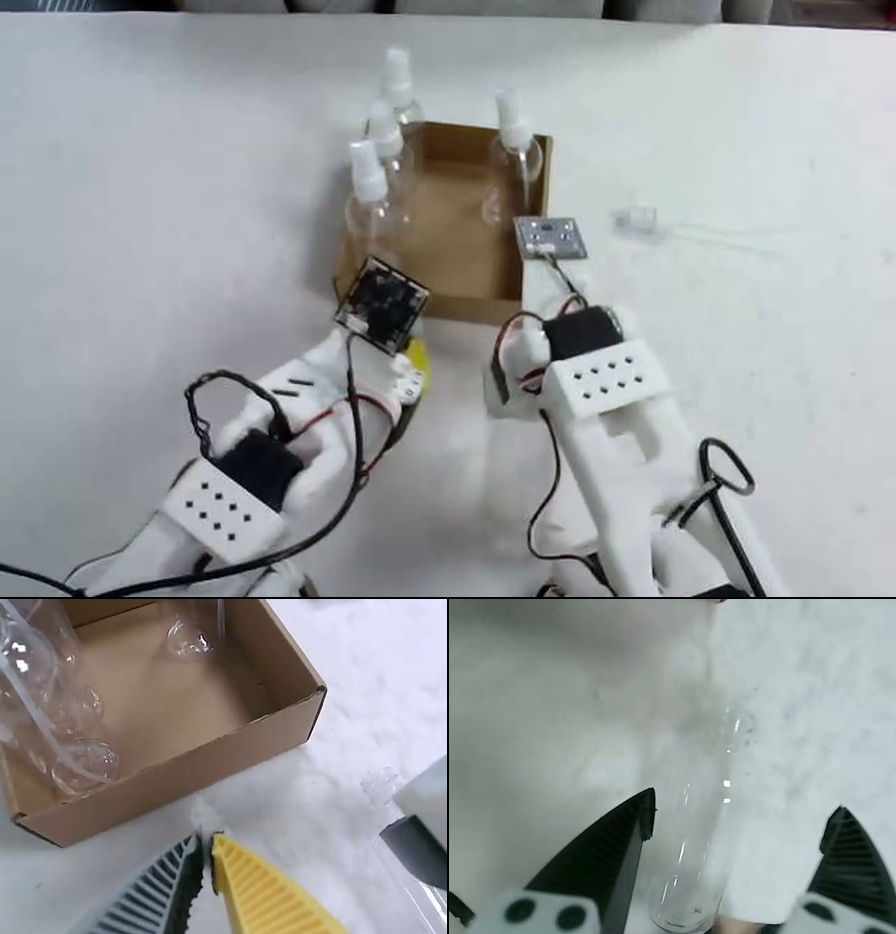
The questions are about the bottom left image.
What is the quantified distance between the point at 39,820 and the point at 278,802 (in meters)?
0.127

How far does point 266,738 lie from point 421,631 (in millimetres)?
160

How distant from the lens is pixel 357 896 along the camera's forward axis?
0.191 metres

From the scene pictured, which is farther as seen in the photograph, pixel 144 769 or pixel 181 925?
pixel 144 769

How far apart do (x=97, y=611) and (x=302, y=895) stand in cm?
28.4

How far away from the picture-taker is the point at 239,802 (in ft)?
0.732

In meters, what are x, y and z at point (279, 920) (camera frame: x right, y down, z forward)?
(0.013, 0.037, 0.089)

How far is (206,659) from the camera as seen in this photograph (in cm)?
28.8

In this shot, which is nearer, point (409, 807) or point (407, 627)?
point (409, 807)

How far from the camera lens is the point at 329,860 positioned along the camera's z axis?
20.0 centimetres

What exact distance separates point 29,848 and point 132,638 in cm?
17.4

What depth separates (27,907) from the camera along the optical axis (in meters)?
0.209

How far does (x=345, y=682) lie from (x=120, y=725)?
0.523ft

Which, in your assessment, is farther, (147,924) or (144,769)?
(144,769)

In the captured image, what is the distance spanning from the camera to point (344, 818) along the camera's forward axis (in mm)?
210

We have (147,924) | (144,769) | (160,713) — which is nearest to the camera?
(147,924)

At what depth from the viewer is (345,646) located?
0.273 meters

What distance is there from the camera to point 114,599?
29.9 cm

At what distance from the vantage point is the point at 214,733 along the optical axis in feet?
0.822

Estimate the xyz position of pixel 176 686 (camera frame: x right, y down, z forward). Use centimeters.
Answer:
(-3.5, -5.8, 27.7)

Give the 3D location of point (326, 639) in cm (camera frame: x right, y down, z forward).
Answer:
(7.6, -9.4, 27.7)

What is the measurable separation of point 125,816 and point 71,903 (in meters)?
0.055

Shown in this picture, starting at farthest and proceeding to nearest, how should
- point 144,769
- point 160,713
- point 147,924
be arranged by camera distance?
point 160,713
point 144,769
point 147,924
